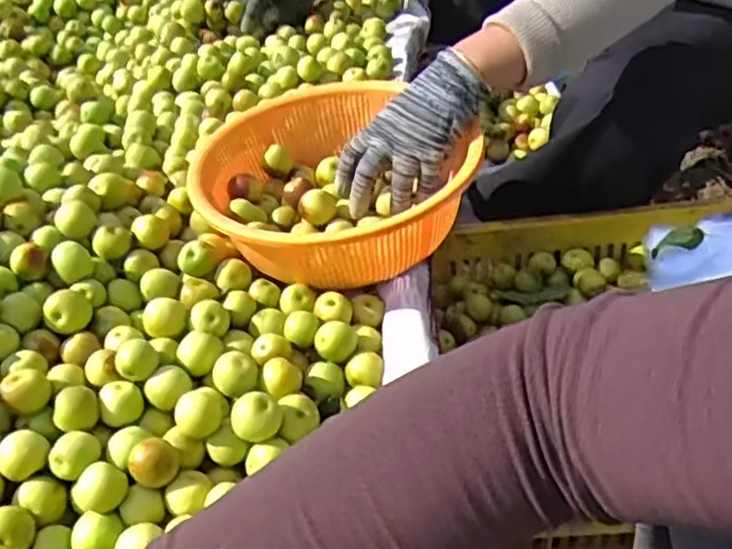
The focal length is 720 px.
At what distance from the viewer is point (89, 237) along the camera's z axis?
64.7 cm

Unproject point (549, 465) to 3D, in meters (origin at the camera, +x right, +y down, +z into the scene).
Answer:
(0.071, 0.074, 0.281)

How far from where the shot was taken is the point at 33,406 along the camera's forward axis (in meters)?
0.519

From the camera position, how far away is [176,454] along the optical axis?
19.72 inches

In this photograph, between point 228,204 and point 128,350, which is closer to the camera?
point 128,350

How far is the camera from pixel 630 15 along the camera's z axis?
0.685 m

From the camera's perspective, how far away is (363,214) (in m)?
0.681

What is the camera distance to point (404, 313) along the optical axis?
0.617 meters

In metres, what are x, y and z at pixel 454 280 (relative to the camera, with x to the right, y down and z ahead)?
(0.112, 0.008, 0.918)

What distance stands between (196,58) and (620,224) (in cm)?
58.9

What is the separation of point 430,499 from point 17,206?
0.506 metres

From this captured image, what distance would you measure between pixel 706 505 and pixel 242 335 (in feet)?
1.384

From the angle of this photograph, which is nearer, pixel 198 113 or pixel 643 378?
pixel 643 378

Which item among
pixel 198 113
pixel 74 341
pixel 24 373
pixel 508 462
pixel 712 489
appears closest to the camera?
pixel 712 489

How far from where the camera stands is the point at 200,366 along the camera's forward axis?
0.562m

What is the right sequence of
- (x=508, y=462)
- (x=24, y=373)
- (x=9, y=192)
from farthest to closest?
(x=9, y=192)
(x=24, y=373)
(x=508, y=462)

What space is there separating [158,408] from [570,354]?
0.366 metres

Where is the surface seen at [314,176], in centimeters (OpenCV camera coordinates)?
(-5.4, -10.4, 76.5)

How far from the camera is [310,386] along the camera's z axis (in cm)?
58.0

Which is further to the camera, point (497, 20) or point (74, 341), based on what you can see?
point (497, 20)

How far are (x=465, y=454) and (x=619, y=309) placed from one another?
8.3cm

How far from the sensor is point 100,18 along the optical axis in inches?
48.68

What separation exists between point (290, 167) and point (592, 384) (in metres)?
0.543
